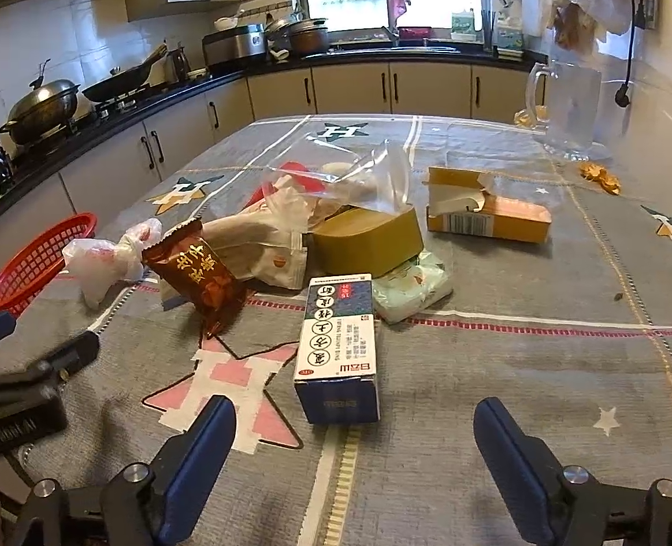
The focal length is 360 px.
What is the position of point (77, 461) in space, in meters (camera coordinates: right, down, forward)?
(-0.155, 0.105, 0.144)

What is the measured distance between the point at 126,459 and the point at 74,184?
3.326 ft

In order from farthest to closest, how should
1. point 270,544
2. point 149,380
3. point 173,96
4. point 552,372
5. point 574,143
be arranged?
point 173,96 → point 574,143 → point 149,380 → point 552,372 → point 270,544

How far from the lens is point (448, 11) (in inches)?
61.47

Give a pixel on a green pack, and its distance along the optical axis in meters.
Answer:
[412,285], 0.217 meters

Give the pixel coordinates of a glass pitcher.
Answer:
(568, 113)

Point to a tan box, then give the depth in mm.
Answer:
[370, 243], 218 mm

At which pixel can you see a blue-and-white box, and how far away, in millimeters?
(340, 346), 153 millimeters

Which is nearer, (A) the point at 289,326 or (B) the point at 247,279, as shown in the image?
(A) the point at 289,326

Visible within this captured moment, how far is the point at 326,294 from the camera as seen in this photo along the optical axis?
188 millimetres

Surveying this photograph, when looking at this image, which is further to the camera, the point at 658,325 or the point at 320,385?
the point at 658,325

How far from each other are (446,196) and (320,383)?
0.614 ft

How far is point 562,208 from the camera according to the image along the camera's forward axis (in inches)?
12.31

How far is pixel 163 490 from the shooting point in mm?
63

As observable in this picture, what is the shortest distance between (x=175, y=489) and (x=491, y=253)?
26.4 centimetres

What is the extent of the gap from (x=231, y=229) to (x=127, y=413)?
138 mm

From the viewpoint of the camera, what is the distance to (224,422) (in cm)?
10.0

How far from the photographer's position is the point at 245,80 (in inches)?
62.70

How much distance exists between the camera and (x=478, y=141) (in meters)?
0.481

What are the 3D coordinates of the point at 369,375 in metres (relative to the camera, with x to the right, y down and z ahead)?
(0.013, 0.041, 0.138)

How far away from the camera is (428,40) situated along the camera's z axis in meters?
1.618

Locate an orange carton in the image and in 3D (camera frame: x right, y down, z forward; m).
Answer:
[487,210], at (0.121, -0.052, 0.264)
